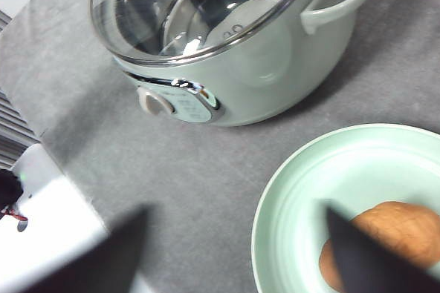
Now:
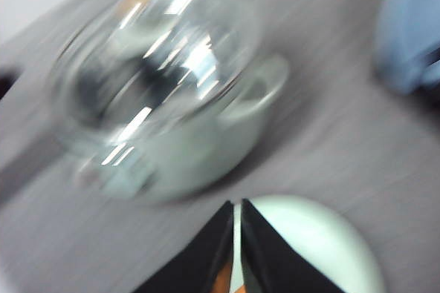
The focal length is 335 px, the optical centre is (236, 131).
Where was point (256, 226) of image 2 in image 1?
on the gripper
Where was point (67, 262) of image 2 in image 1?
[147, 194]
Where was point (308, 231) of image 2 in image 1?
[422, 161]
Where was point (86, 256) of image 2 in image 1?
[164, 188]
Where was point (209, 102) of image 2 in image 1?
out of view
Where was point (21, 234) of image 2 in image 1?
[100, 167]
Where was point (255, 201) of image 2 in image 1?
[347, 124]
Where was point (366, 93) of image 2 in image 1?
out of view
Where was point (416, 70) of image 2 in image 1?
out of view
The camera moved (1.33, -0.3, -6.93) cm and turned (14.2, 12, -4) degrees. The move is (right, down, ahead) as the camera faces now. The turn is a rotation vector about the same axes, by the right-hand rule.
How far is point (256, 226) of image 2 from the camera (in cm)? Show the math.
Same point in image 1: it moves with the camera, so can't triangulate
Estimated depth ≈ 10.2 cm
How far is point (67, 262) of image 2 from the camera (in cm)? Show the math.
Same point in image 1: (147, 194)
Lens distortion: small
Corrected for the turn = (147, 194) rotated by (-14.2, -12, 4) degrees = (46, 286)
Shift in y = 286 - 262 = 24 px
Pixels from centre = 286 - 131 = 155 px
Depth = (focal length * move down - pixels from centre * move ahead) / shift = (335 * (-0.3) - 155 * (-6.93)) / 24 = (-100.5 - (-1074.15)) / 24 = 973.65 / 24 = 40.6 cm
